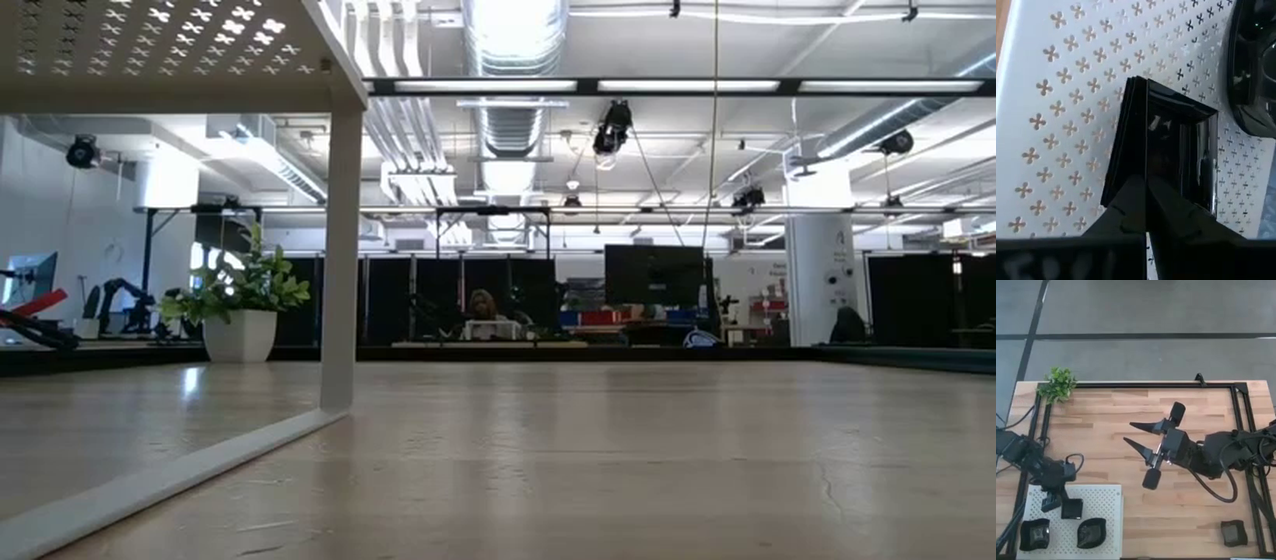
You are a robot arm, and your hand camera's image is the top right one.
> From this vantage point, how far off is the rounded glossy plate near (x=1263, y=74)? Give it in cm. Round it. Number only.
16
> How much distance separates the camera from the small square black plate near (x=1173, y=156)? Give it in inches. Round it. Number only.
6
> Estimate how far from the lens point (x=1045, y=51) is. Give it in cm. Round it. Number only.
11
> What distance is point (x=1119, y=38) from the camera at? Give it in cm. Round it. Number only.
13
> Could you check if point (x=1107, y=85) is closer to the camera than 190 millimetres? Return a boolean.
True
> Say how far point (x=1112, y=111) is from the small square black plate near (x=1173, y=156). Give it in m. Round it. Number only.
0.04
